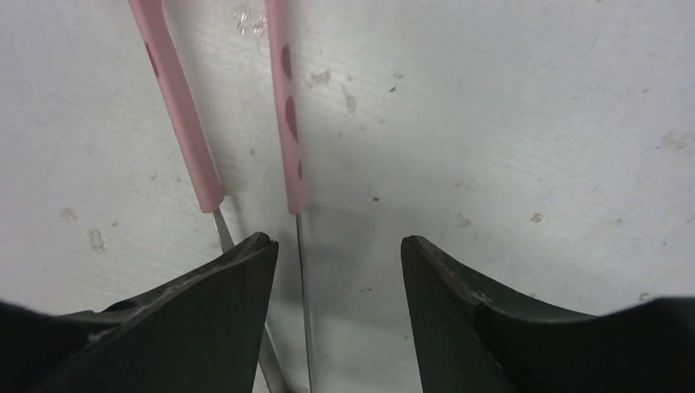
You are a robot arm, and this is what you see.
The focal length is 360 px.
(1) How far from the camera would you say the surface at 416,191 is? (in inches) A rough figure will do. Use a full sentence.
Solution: Along the camera's viewing axis, the surface at 416,191 is 7 in out.
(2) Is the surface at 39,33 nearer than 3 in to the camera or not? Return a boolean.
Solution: False
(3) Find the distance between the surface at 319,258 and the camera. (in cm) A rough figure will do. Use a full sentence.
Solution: Seen from the camera, the surface at 319,258 lies at a depth of 17 cm.
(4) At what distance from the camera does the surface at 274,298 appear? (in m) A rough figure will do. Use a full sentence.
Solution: The surface at 274,298 appears at a camera distance of 0.17 m.
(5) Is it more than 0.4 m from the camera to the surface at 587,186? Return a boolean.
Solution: False
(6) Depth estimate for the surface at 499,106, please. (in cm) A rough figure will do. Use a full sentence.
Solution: Measured from the camera, the surface at 499,106 is 16 cm away.
